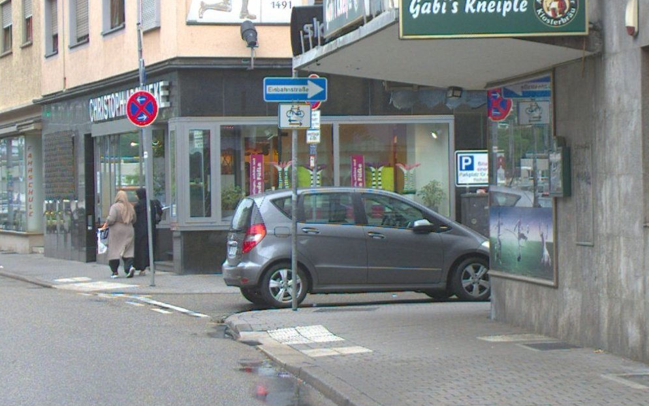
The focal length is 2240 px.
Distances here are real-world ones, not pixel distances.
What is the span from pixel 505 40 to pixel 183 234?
78.9ft

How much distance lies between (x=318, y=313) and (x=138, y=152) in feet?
60.4

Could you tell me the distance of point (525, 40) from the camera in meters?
18.7

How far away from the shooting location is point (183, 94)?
40.3 metres

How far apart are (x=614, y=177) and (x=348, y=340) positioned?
473 centimetres

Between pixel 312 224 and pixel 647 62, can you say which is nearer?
pixel 647 62

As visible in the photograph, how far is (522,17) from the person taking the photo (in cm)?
1876

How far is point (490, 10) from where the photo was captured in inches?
740

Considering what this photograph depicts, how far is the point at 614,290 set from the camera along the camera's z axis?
19.3 meters

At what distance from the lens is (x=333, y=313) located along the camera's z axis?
27.3 m

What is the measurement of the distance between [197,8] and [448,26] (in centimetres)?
2123

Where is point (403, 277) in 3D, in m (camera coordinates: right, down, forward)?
(1.05, 0.98, 29.70)

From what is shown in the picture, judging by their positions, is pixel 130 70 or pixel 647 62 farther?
pixel 130 70

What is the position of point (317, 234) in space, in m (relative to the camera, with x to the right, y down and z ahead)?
(-0.09, 0.41, 29.36)

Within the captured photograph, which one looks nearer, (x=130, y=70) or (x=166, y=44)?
(x=166, y=44)

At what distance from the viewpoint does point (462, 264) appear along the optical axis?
2986 centimetres

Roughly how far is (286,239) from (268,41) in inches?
414

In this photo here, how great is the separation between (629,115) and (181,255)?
24381 mm

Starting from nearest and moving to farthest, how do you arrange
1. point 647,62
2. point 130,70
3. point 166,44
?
1. point 647,62
2. point 166,44
3. point 130,70

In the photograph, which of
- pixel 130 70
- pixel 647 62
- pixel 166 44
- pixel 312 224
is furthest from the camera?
pixel 130 70

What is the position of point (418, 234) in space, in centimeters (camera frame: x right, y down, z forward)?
(125, 42, 2979)

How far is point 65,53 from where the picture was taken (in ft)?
178

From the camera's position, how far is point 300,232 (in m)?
29.5
